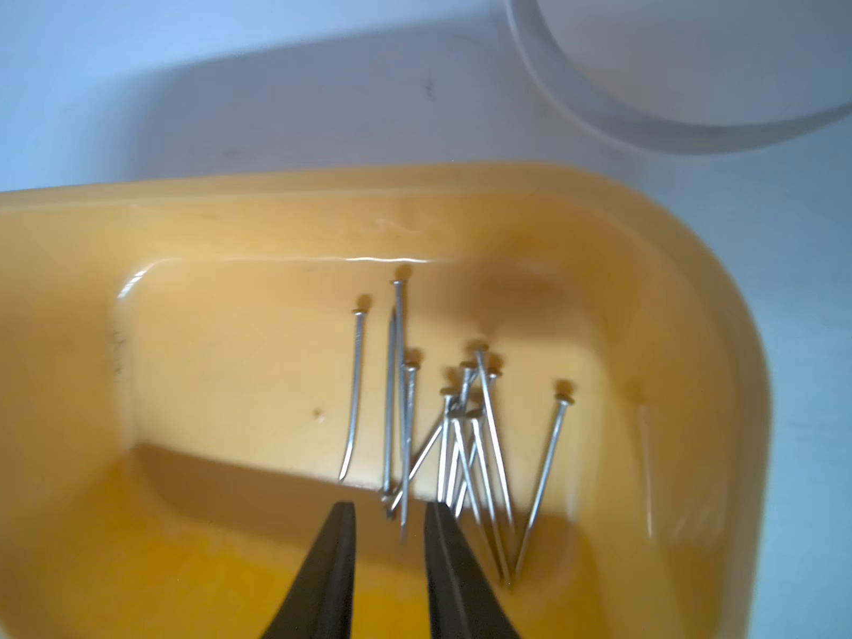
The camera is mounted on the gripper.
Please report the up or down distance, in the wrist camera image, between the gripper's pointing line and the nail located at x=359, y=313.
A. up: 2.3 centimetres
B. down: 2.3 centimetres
A
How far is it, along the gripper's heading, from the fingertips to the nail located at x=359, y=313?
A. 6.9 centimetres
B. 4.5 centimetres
A
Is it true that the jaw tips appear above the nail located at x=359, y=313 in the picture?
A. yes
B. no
B
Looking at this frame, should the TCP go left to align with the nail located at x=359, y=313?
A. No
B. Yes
B
